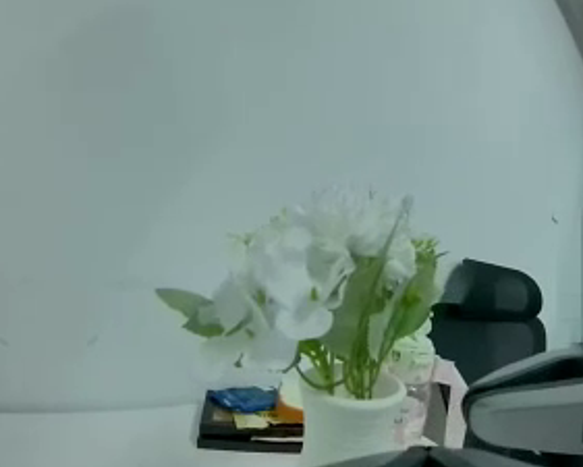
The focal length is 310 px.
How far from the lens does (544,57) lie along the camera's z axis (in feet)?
3.198

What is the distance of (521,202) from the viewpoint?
3.029ft

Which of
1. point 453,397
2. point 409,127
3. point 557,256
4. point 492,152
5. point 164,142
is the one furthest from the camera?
point 557,256

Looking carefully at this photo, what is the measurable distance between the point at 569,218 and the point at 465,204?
100.1 centimetres

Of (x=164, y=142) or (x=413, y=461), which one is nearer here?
(x=413, y=461)

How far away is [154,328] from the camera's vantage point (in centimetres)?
47.2

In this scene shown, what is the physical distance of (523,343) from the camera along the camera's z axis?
28.25 inches

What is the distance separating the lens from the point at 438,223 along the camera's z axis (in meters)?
0.724

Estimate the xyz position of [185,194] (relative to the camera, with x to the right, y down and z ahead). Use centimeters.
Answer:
(-15.4, -5.8, 49.0)

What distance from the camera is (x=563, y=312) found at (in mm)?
1211

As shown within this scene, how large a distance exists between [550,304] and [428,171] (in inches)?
43.29

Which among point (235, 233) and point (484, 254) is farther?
point (484, 254)

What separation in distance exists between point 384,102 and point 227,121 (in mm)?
326

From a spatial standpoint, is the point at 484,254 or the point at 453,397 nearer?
the point at 453,397

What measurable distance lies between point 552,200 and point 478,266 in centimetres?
74.7

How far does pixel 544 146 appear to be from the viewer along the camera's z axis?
39.00 inches

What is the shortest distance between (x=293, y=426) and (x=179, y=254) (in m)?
0.293

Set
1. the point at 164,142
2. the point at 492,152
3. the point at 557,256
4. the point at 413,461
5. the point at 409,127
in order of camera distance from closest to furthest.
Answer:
the point at 413,461 → the point at 164,142 → the point at 409,127 → the point at 492,152 → the point at 557,256

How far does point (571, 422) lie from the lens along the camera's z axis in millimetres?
83

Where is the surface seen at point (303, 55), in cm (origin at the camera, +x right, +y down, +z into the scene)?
(0.4, -31.5, 55.4)

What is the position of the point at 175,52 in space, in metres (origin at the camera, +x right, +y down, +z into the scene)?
(-0.183, -0.261, 0.469)

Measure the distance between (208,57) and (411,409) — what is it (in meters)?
0.582

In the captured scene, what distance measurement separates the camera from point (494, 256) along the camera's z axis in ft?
2.804
